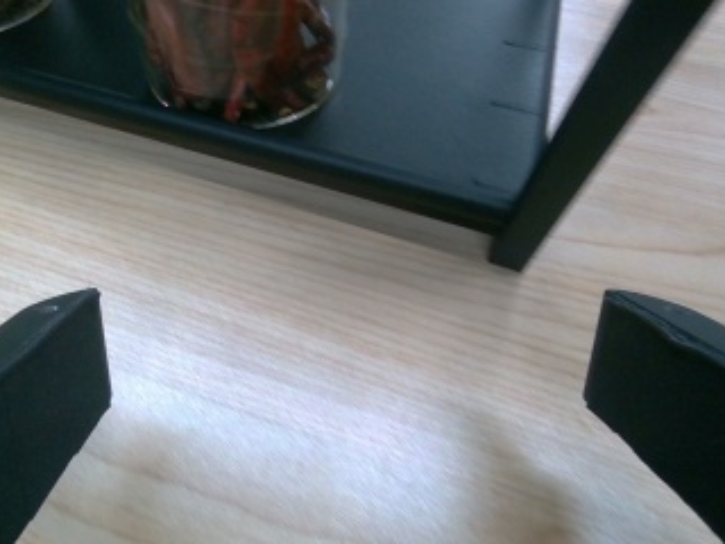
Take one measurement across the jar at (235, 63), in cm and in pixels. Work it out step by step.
Actual size ≈ 5.9 cm
Endpoints: (146, 63), (338, 63)
Size in the image = 338 - 146 = 192 px
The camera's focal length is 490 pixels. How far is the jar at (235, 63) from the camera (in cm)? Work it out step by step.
Depth = focal length × actual size / size in the image = 490 × 5.9 / 192 = 15.1 cm
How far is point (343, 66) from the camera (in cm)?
16.9
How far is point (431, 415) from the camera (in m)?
0.113
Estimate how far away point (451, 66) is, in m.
0.172
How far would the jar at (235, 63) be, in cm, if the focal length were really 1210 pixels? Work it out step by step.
Depth = focal length × actual size / size in the image = 1210 × 5.9 / 192 = 37.2 cm
